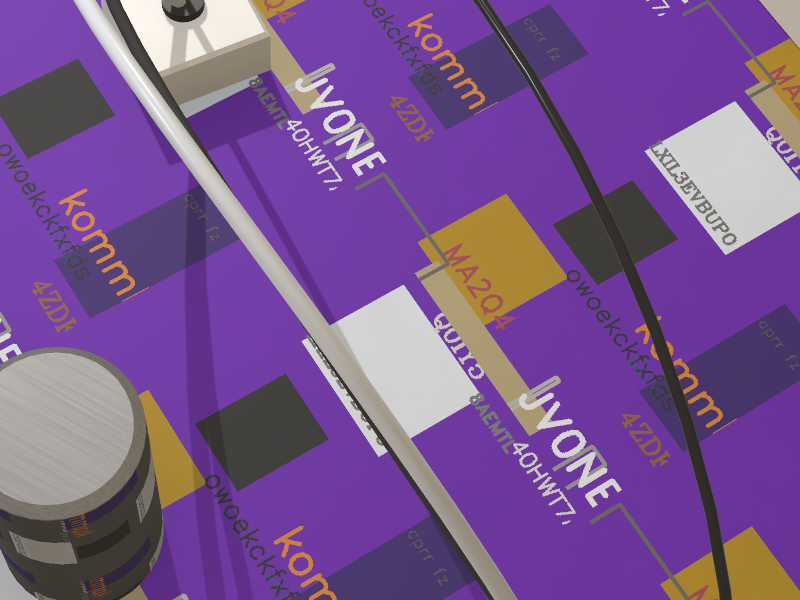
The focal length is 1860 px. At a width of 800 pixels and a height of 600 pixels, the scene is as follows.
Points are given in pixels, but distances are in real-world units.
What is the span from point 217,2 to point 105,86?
0.066 meters

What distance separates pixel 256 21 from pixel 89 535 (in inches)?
10.86

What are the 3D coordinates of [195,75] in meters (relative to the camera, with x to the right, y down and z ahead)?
(-0.093, -0.102, 0.842)

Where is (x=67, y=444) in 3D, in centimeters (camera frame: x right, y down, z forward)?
(-11.7, 5.1, 65.7)

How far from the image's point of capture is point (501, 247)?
83.8 cm

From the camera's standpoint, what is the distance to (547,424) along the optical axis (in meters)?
0.802

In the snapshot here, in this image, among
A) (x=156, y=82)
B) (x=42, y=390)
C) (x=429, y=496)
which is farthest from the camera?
(x=42, y=390)

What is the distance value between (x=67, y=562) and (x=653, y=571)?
24.5 cm

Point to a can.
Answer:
(75, 477)

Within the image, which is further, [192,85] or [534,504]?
[192,85]

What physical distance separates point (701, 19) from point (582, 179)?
38.5cm

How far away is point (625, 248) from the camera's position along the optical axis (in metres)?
0.531

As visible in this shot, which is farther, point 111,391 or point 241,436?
point 241,436

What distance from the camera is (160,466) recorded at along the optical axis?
2.571 ft

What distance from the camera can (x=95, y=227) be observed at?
0.830m

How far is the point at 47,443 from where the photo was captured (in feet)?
2.153

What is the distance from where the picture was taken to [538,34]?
2.913ft

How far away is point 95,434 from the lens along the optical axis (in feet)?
2.161
